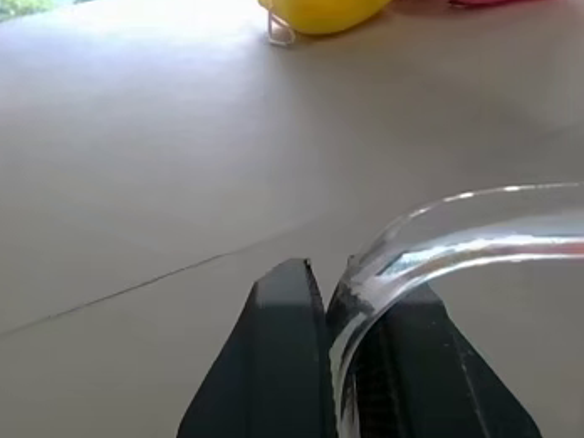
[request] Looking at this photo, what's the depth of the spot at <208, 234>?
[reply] The spot at <208, 234> is at a depth of 22.9 centimetres.
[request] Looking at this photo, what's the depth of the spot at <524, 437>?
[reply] The spot at <524, 437> is at a depth of 6.6 centimetres.
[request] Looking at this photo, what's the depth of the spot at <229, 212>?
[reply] The spot at <229, 212> is at a depth of 23.9 centimetres.
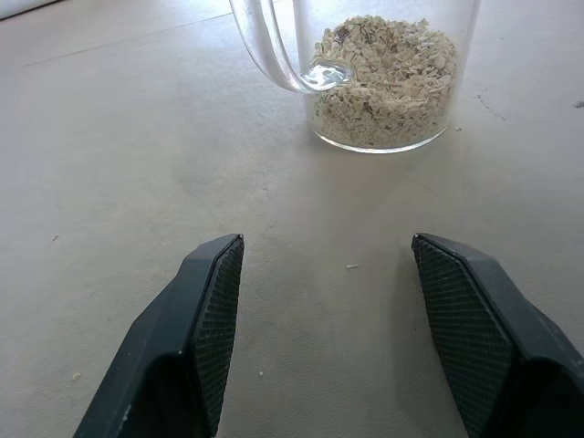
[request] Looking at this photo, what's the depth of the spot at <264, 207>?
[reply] The spot at <264, 207> is at a depth of 12.9 centimetres.
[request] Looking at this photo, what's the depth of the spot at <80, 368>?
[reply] The spot at <80, 368> is at a depth of 9.7 centimetres.
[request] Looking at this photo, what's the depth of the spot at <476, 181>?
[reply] The spot at <476, 181> is at a depth of 12.8 centimetres.
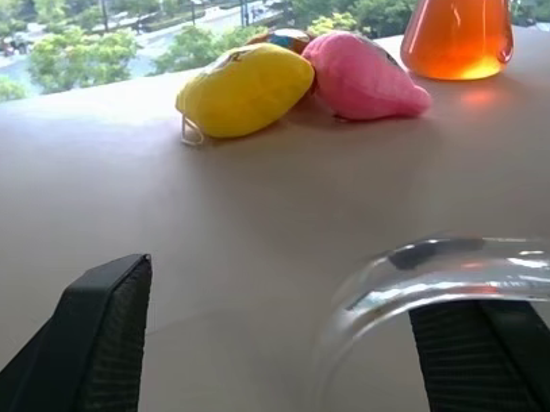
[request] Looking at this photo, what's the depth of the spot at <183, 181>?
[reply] The spot at <183, 181> is at a depth of 31.4 centimetres.
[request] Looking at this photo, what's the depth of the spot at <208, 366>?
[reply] The spot at <208, 366> is at a depth of 16.4 centimetres.
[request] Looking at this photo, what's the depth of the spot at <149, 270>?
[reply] The spot at <149, 270> is at a depth of 10.0 centimetres.
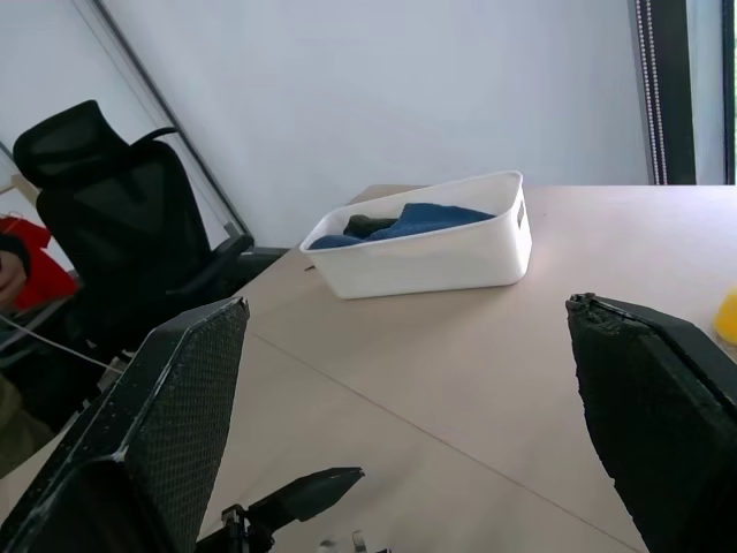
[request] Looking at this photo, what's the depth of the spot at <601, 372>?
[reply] The spot at <601, 372> is at a depth of 8.4 centimetres.
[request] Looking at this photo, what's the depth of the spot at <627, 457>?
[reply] The spot at <627, 457> is at a depth of 7.7 centimetres.
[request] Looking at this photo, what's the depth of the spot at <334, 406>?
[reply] The spot at <334, 406> is at a depth of 44.0 centimetres.
